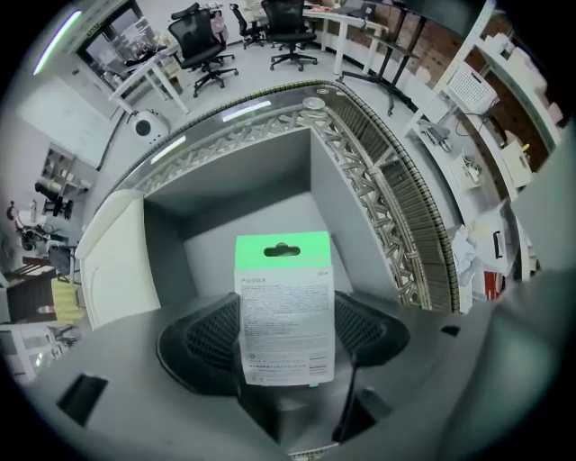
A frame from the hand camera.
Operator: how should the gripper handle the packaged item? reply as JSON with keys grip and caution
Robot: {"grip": "hold by the two opposite sides with light, even force", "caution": "don't squeeze hard, the packaging could crush"}
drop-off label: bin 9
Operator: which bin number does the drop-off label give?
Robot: The drop-off label says bin 9.
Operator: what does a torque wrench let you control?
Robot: How tightly a fastener is turned
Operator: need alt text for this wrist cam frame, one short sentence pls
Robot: A fisheye view of a gripper's black fingers around a small box above a grey bin, with an office or lab behind.
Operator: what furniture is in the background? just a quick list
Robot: Office chairs, desks, shelves
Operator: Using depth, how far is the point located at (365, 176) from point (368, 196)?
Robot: 25 millimeters
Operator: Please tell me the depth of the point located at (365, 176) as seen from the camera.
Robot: 131 millimeters
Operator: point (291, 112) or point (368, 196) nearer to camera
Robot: point (368, 196)
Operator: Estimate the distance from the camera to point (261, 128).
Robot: 151 millimeters
